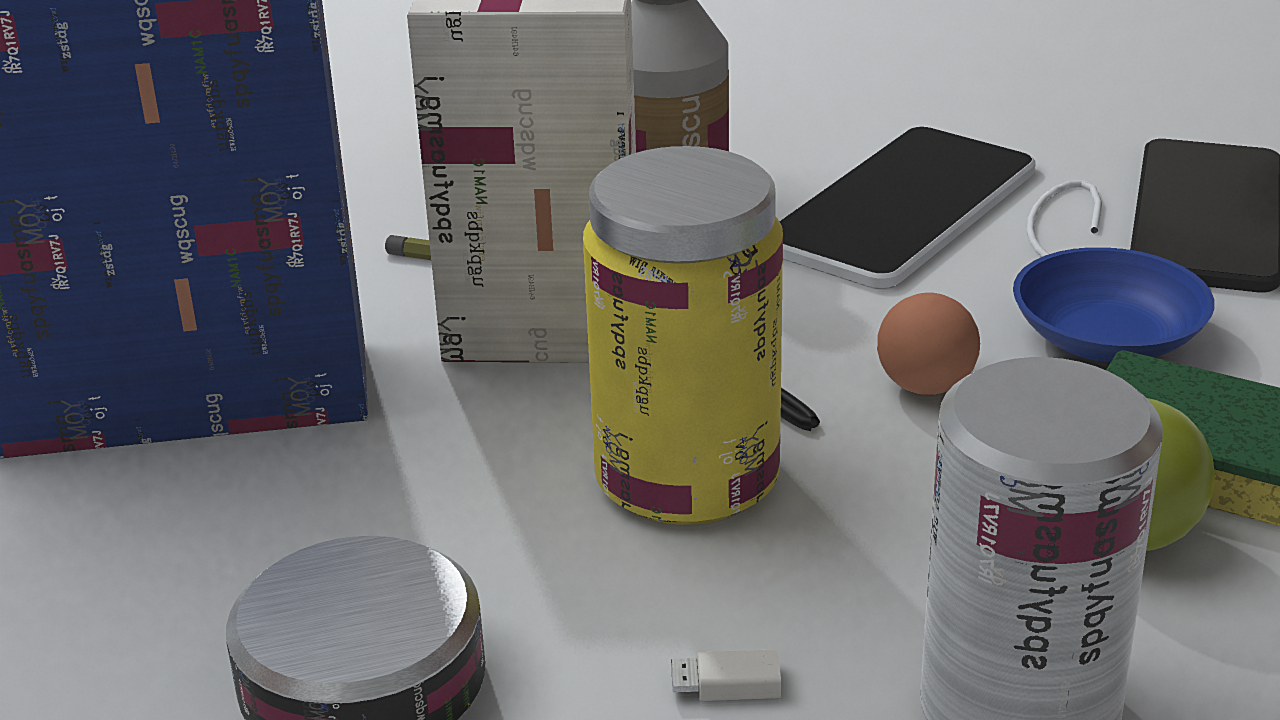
range to the can at column 1037, row 542: 55 centimetres
farther one between the jar at column 684, row 332 and the box at column 517, row 164: The box
nearest pick (the spot at column 1168, row 191, the ball at column 928, row 343): The ball at column 928, row 343
closer to camera (the spot at column 744, row 675 vs the spot at column 648, row 67): The spot at column 744, row 675
closer one (the spot at column 717, row 385, the spot at column 875, row 168): The spot at column 717, row 385
dist the ball at column 928, row 343 to the jar at column 684, row 332: 14 centimetres
camera range to the spot at column 741, row 173: 69 centimetres
